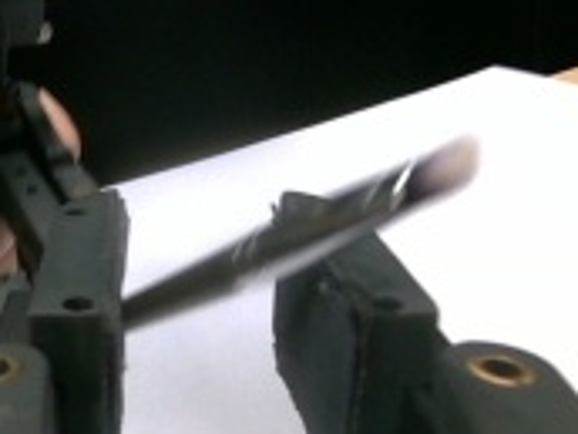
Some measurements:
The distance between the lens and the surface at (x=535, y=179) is 18.2 inches.
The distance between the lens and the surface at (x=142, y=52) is 48.9 inches.
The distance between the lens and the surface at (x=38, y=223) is 7.7 inches.
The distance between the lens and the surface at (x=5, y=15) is 8.3 inches.
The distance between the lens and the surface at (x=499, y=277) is 14.9 inches.
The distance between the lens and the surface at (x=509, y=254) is 15.6 inches.
